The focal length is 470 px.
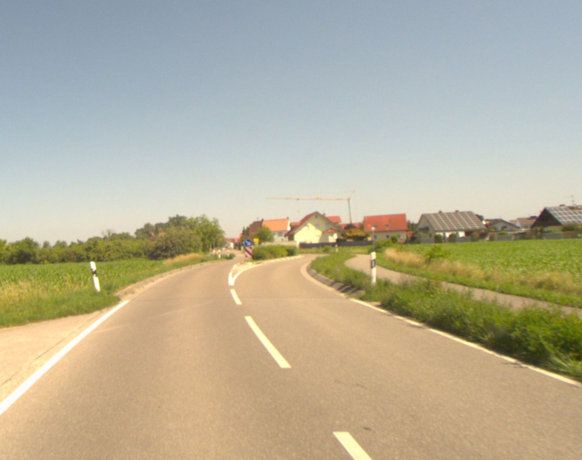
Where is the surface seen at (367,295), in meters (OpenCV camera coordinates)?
(1.83, 1.75, 13.50)

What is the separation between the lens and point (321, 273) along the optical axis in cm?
2098

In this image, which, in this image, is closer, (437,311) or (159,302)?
(437,311)

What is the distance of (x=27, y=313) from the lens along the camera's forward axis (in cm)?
942

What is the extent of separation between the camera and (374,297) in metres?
13.4

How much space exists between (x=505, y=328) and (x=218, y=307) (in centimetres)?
613

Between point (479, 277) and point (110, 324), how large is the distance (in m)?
14.7

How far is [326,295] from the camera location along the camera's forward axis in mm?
14873

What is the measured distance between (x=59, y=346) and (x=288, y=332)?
401cm

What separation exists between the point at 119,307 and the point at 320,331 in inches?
236

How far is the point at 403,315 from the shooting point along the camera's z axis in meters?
10.6

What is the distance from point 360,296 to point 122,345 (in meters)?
8.00

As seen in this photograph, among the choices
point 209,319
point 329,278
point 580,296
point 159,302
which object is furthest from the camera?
point 329,278

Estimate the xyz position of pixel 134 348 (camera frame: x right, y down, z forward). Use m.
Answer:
(-2.48, 1.90, 7.11)

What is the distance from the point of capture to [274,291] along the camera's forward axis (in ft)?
50.7

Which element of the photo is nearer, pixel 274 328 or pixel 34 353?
pixel 34 353

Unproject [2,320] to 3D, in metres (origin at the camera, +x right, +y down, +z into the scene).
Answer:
(-5.74, 1.82, 8.27)

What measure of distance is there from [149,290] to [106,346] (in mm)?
10110

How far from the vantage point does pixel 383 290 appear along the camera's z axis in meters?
13.9

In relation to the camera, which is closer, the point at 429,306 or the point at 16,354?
the point at 16,354

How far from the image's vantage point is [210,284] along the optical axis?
18118 mm

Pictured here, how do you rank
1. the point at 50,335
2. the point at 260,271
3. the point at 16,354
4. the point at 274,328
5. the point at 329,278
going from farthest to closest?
1. the point at 260,271
2. the point at 329,278
3. the point at 274,328
4. the point at 50,335
5. the point at 16,354

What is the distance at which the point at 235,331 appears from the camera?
338 inches
